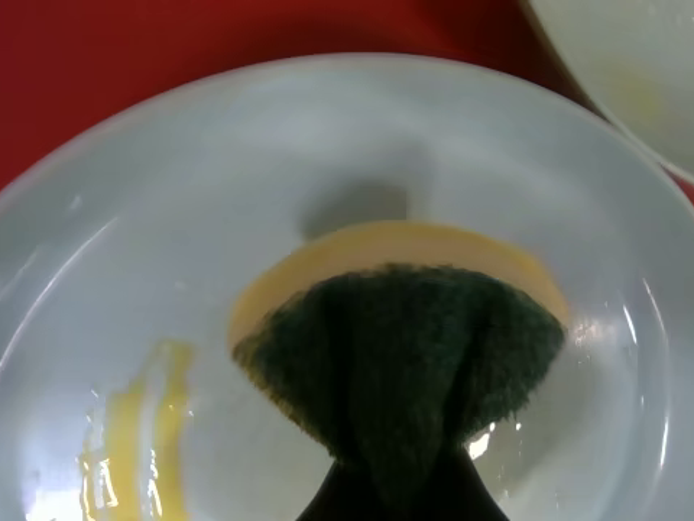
[INFO] end effector lateral offset to the white plate near [103, 262] (m; positive means right): -0.06
[INFO] sideways and up-down fingertip shift to the sponge near [395, 346] (m; positive means right and down): 0.00, -0.02
[INFO] the white plate near [103, 262] vert. offset from the gripper axis, wrist cam (m; use signs: + is down): -0.03
